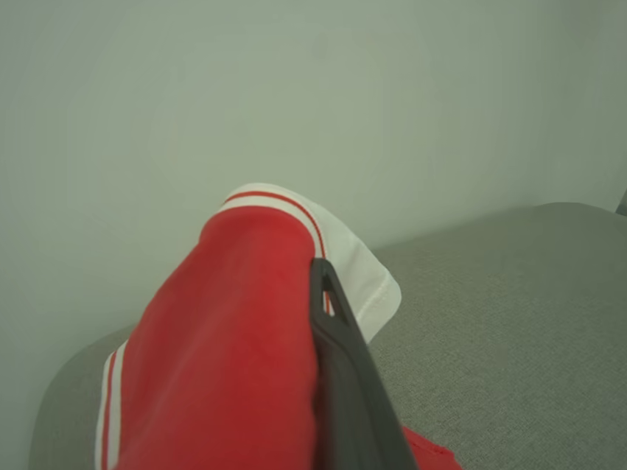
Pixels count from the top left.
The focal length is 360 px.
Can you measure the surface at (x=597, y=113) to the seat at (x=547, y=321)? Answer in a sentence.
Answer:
The surface at (x=597, y=113) and the seat at (x=547, y=321) sit about 0.459 m from each other.
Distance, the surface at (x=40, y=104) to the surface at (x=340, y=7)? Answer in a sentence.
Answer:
Going straight from the surface at (x=40, y=104) to the surface at (x=340, y=7) covers 0.274 m.
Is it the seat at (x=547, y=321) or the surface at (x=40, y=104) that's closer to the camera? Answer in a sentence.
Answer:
Looking at the seat at (x=547, y=321) and the surface at (x=40, y=104), the camera sits closer to the surface at (x=40, y=104).
